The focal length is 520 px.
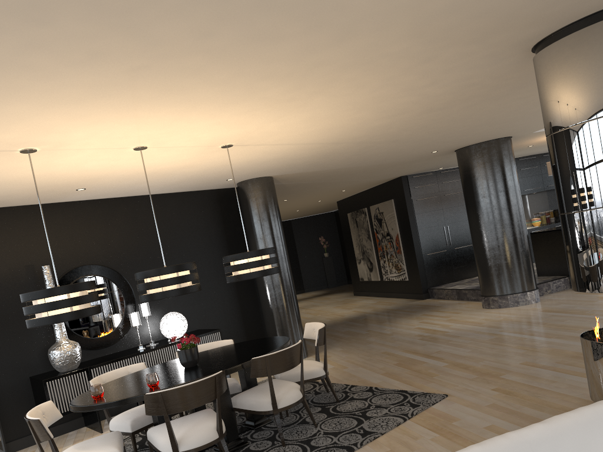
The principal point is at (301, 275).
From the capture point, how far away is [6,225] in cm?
596

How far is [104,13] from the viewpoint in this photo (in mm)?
2191

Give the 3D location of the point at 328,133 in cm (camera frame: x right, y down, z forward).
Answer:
(28, -149, 546)

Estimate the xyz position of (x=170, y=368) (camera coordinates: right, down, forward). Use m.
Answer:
(-1.19, 0.84, 4.71)

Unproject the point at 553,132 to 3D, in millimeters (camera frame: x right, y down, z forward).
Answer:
(1829, -1044, 3776)

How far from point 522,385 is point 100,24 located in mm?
4325

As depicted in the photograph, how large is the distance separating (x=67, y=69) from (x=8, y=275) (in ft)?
13.3

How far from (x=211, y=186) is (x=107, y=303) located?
220 centimetres

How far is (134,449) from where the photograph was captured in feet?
14.6

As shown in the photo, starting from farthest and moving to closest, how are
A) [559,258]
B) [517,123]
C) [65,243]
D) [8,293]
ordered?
[559,258], [517,123], [65,243], [8,293]

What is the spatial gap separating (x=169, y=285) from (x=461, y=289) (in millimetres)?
7277

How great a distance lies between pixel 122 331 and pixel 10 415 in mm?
1541

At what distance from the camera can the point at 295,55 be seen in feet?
10.1

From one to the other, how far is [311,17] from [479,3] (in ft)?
3.21

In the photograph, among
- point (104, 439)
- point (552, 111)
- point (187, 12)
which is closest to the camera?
point (187, 12)

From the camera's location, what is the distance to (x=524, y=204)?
1304 centimetres

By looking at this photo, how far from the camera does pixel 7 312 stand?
5.88 m

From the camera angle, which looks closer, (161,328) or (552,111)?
(552,111)

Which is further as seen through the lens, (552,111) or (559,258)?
(559,258)

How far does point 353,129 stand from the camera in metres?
5.47

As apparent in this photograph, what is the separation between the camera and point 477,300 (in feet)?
32.2

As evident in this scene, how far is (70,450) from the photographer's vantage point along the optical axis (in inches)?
157
